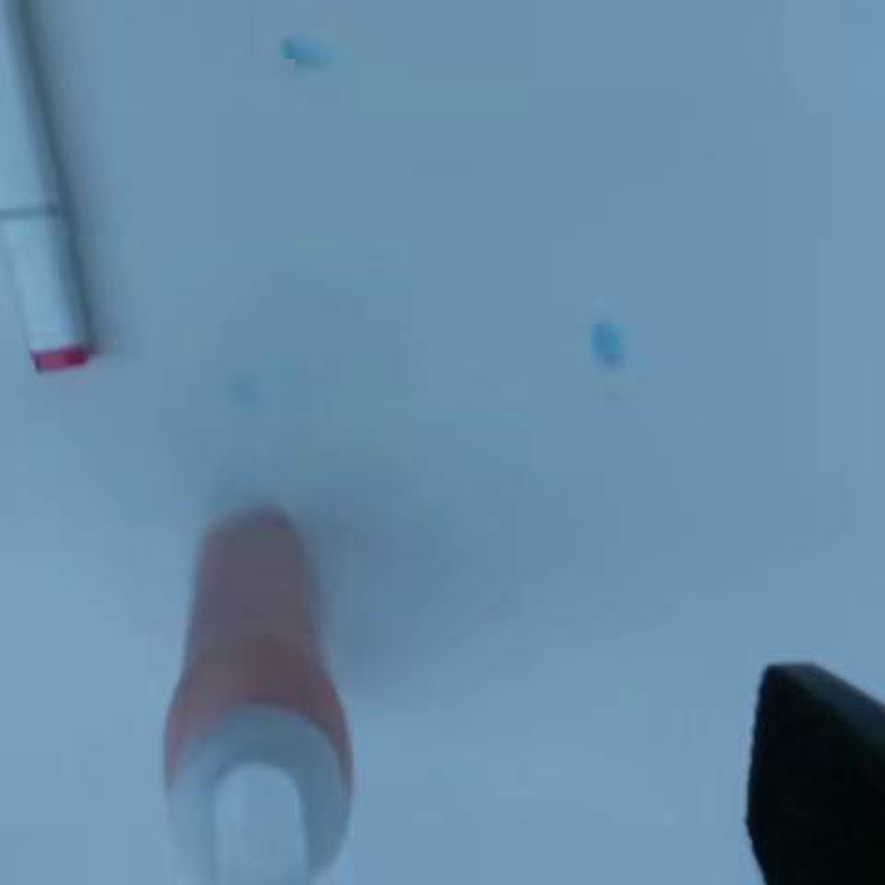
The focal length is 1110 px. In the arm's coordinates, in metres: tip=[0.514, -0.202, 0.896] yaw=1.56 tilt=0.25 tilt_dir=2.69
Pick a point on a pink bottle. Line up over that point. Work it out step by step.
Pink bottle: pixel (255, 692)
Where the gripper would land: (241, 465)
Gap right in the picture: about -0.004 m
Gap up in the picture: about -0.022 m
Picture right, in the arm's axes = (cos(yaw), sin(yaw)) = (cos(1.56), sin(1.56)) = (0.011, 1.000)
Picture up, in the arm's axes = (-sin(yaw), cos(yaw)) = (-1.000, 0.011)
Move = gap right * picture right + gap up * picture up = -0.004 * (0.011, 1.000) + (-0.022) * (-1.000, 0.011) = (0.022, -0.004) m
New position = tip + move = (0.514, -0.202) + (0.022, -0.004) = (0.536, -0.206) m
Distance to move = sqrt(0.022^2 + (-0.004)^2) = 0.022 m
Lined up to begin with (within 0.02 m)? 0.022 >= 0.02, so no
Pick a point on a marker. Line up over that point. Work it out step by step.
Marker: pixel (23, 185)
Where the gripper would land: (241, 465)
Gap right in the picture: about -0.049 m
Gap up in the picture: about 0.067 m
Picture right, in the arm's axes = (cos(yaw), sin(yaw)) = (cos(1.56), sin(1.56)) = (0.011, 1.000)
Picture up, in the arm's axes = (-sin(yaw), cos(yaw)) = (-1.000, 0.011)
Move = gap right * picture right + gap up * picture up = -0.049 * (0.011, 1.000) + 0.067 * (-1.000, 0.011) = (-0.068, -0.048) m
New position = tip + move = (0.514, -0.202) + (-0.068, -0.048) = (0.446, -0.250) m
Distance to move = sqrt((-0.068)^2 + (-0.048)^2) = 0.083 m
Lined up to begin with (within 0.02 m)? 0.083 >= 0.02, so no
